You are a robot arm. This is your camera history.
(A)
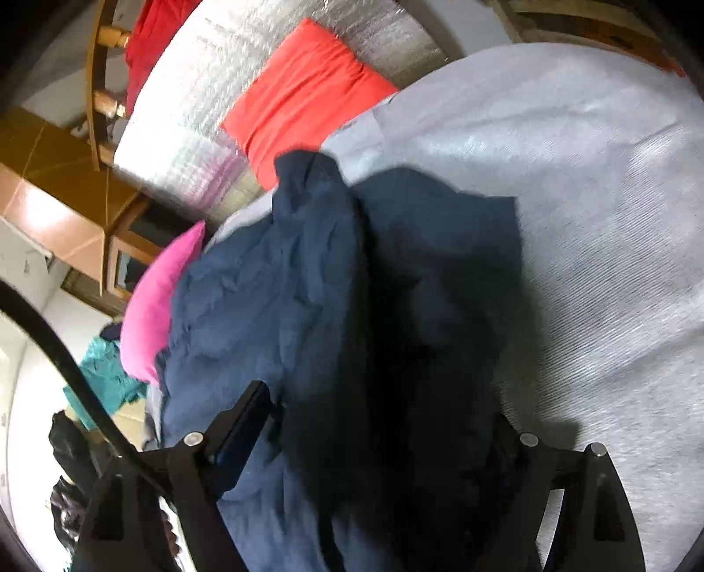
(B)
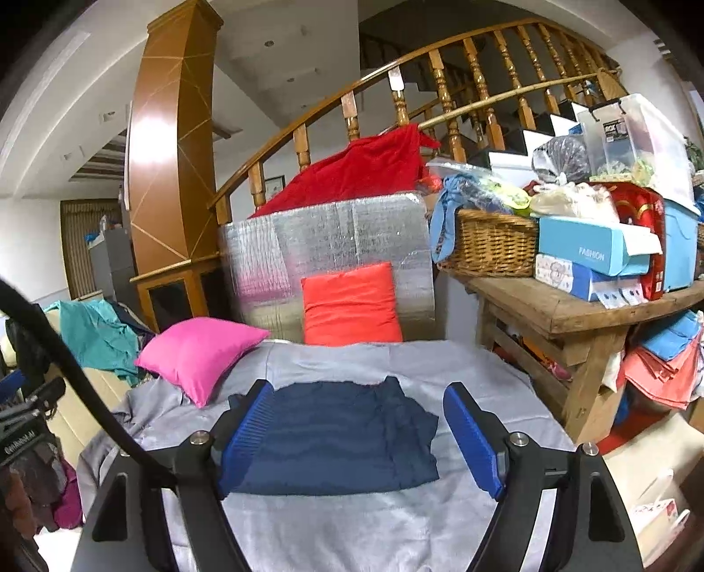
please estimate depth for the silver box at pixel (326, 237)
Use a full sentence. The distance between the lens and the silver box at pixel (326, 237) is 1149 millimeters.
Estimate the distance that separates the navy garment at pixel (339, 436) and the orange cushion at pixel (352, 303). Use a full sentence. The orange cushion at pixel (352, 303) lies at a distance from the navy garment at pixel (339, 436) of about 681 millimeters.
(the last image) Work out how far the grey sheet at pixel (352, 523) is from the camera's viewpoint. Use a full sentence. The z-distance from the camera to the grey sheet at pixel (352, 523) is 326 millimeters.
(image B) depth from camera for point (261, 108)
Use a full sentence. Along the camera's viewing axis, point (261, 108) is 2588 millimeters out.
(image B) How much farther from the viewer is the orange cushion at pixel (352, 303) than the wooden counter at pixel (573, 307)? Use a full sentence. From the viewpoint, the orange cushion at pixel (352, 303) is farther than the wooden counter at pixel (573, 307) by approximately 667 millimeters.
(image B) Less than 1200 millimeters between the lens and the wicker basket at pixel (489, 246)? Yes.
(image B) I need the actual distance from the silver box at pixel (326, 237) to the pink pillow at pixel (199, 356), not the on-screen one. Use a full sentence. The direct distance between the silver box at pixel (326, 237) and the pink pillow at pixel (199, 356) works out to 721 millimeters.
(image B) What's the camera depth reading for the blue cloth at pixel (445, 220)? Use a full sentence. The camera sees the blue cloth at pixel (445, 220) at a depth of 752 millimeters.
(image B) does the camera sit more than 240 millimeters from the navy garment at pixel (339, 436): Yes.
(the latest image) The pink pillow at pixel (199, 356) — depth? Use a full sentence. The pink pillow at pixel (199, 356) appears at a camera distance of 712 millimeters.
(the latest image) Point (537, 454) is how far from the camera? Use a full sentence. The z-distance from the camera to point (537, 454) is 62 millimeters.
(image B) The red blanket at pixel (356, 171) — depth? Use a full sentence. The distance between the lens and the red blanket at pixel (356, 171) is 1067 millimeters.
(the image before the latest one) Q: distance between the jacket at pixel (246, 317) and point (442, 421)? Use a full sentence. The estimated distance from point (442, 421) to the jacket at pixel (246, 317) is 125 millimeters.
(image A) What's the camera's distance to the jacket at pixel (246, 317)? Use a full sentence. The depth at the jacket at pixel (246, 317) is 155 millimeters.
